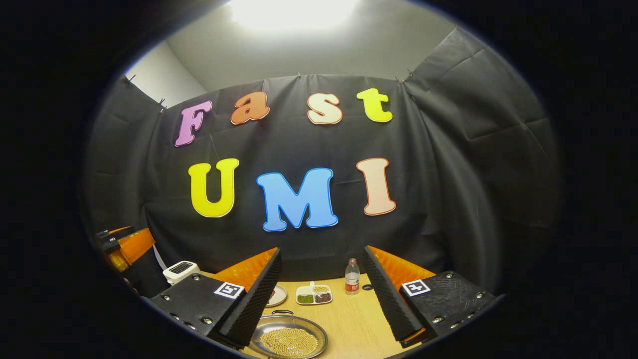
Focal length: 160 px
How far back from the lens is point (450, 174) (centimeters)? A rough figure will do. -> roughly 54 cm
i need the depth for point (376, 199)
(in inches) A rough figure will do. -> roughly 28 in
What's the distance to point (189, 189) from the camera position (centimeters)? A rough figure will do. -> roughly 65 cm
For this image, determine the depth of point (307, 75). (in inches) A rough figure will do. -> roughly 30 in
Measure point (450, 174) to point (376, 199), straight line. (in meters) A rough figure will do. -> roughly 0.39 m
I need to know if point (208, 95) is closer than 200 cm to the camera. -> yes
